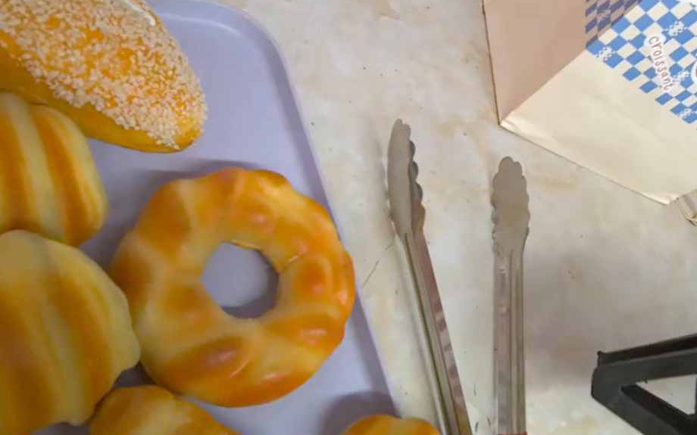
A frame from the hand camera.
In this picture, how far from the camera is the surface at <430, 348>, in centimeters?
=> That's 31 cm.
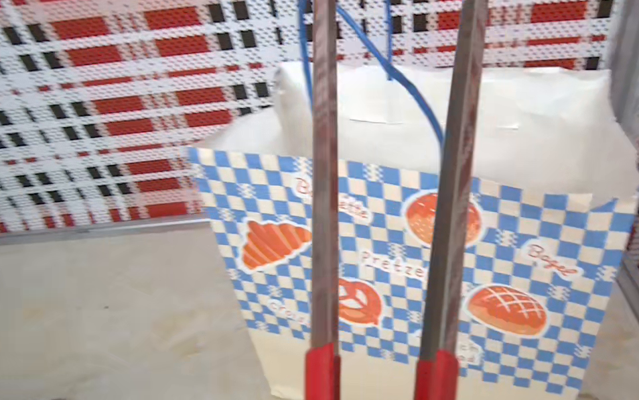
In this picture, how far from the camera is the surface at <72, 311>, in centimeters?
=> That's 62 cm.
